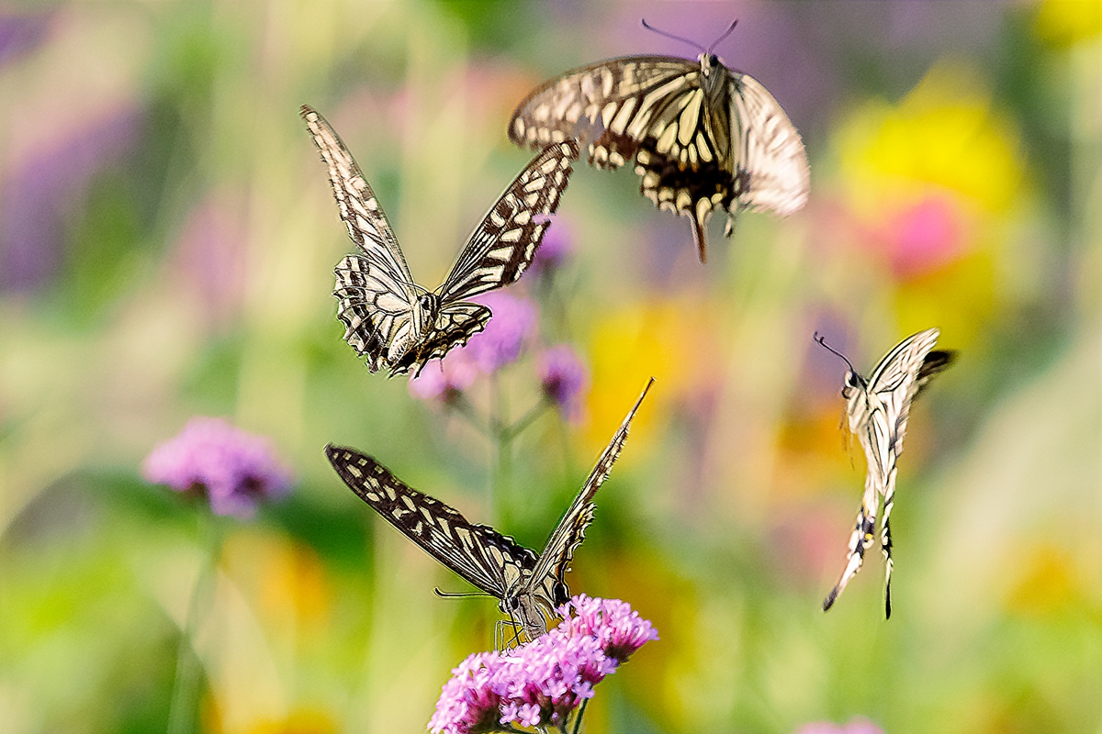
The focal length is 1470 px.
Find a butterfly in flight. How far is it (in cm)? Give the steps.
Position in the image: (484, 542)
Edge pixels: (330, 461), (572, 556)
Span in pixels = √((572 - 330)² + (556 - 461)²) = 260 px
Physical span ≈ 4.9 cm
Depth = focal length · physical span / span in pixels = 1470 · 4.9 / 260 = 27.7 cm
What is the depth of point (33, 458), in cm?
41.0
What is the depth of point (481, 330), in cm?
32.0
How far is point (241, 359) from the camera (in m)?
0.402
